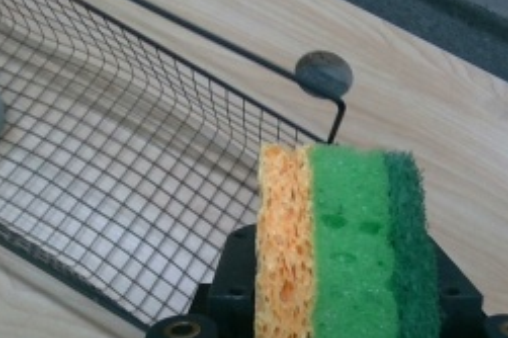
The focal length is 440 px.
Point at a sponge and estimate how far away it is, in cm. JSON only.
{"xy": [347, 298], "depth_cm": 6.5}
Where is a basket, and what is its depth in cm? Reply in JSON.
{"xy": [108, 189], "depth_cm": 31.1}
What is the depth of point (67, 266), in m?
0.290
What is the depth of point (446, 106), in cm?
37.1
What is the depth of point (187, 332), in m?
0.073
